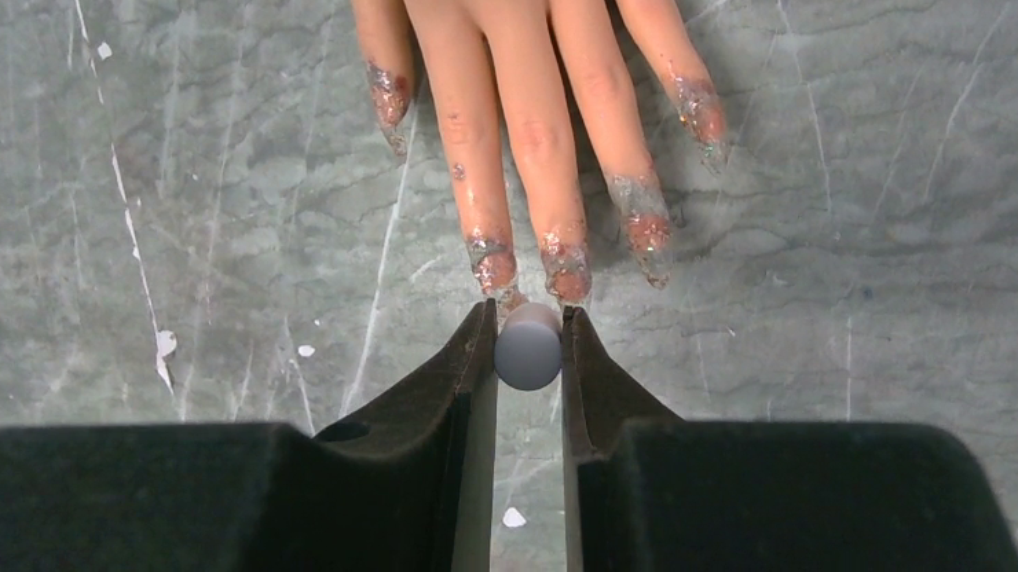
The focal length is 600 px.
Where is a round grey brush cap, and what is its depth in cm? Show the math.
Position in the image: (528, 349)
Opposite edges: (528, 303), (528, 391)
Size in pixels = 391 - 303 = 88 px
Physical size ≈ 2.0 cm
Distance = focal length · physical size / size in pixels = 600 · 2.0 / 88 = 13.6 cm
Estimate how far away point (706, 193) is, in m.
0.175
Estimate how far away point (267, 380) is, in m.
0.255
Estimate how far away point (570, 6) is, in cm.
15.2
